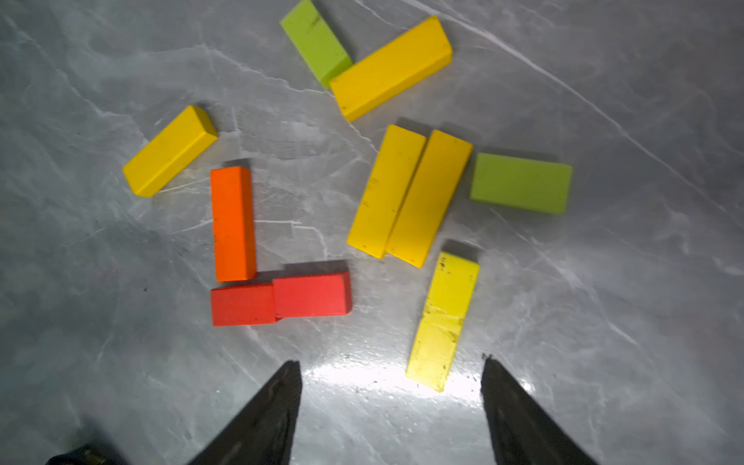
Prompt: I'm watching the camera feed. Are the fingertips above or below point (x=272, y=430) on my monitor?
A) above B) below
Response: A

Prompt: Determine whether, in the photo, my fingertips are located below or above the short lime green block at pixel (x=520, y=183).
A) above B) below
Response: B

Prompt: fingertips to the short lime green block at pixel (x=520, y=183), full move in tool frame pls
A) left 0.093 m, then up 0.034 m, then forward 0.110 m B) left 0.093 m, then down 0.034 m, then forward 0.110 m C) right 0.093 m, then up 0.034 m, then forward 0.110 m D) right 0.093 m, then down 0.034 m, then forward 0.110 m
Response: C

